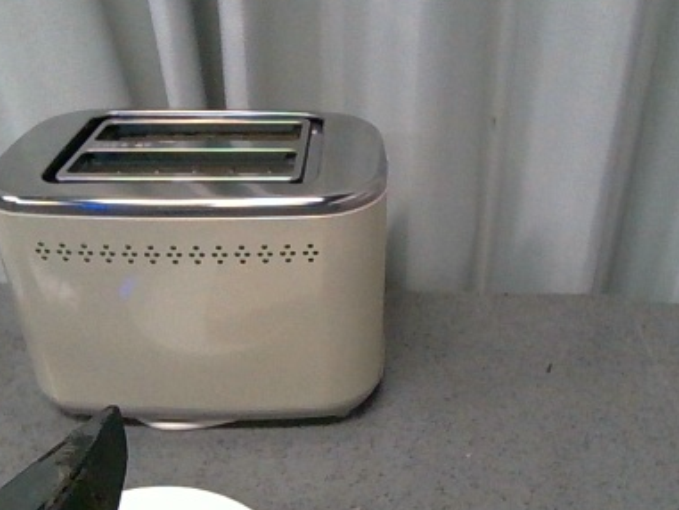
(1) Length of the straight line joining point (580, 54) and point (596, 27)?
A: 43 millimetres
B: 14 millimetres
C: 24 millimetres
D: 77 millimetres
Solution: C
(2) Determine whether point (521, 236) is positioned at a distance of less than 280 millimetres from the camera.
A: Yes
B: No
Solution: B
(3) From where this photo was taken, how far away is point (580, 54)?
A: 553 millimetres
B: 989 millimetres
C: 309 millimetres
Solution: A
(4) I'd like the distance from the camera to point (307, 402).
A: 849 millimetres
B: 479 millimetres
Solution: B
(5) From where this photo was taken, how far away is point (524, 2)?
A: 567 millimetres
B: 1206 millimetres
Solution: A
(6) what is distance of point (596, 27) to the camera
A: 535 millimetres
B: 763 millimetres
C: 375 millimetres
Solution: A
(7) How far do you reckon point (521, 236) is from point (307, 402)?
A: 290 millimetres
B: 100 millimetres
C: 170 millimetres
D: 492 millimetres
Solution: A
